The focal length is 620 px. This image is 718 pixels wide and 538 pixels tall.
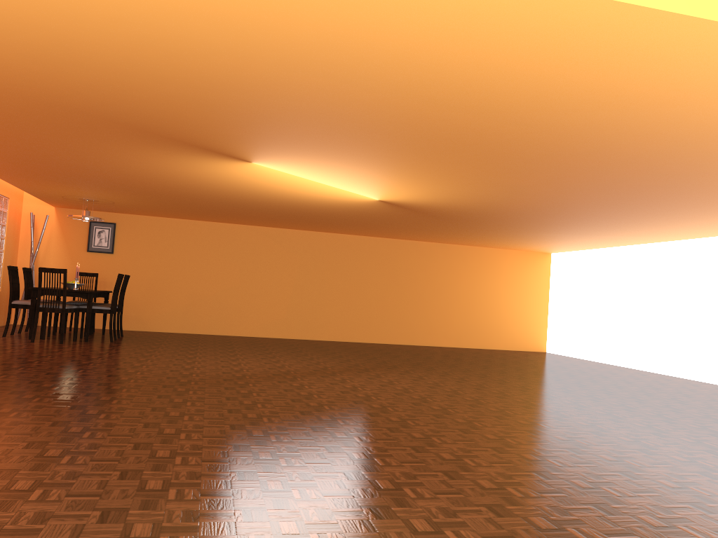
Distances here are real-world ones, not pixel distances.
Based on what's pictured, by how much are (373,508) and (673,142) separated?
2.75 metres

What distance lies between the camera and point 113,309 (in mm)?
7223

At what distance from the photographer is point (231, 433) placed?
304 cm

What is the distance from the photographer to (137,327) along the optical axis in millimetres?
9187

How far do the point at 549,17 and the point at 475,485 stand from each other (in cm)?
176

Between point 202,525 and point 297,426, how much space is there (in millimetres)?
1483

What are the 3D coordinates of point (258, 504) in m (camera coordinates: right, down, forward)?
(-0.33, 0.78, 2.05)

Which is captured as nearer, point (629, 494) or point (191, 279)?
point (629, 494)

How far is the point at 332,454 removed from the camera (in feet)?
9.08

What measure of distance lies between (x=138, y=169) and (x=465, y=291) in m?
6.28

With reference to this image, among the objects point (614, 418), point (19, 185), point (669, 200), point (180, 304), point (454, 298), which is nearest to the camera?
point (614, 418)

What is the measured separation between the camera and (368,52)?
257 cm

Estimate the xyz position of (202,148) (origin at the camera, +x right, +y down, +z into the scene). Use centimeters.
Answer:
(-114, -88, 453)

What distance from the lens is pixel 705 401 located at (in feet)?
18.2

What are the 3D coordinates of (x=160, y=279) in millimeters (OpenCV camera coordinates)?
(-2959, 152, 9289)

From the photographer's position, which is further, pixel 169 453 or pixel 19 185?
pixel 19 185

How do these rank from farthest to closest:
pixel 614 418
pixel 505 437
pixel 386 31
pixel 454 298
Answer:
pixel 454 298 → pixel 614 418 → pixel 505 437 → pixel 386 31

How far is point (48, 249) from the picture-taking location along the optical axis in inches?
352

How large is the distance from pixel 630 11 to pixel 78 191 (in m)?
6.60

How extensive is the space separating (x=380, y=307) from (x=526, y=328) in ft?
8.59

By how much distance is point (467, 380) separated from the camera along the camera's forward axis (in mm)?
5901

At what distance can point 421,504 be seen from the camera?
2166 millimetres

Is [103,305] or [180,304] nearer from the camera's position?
[103,305]
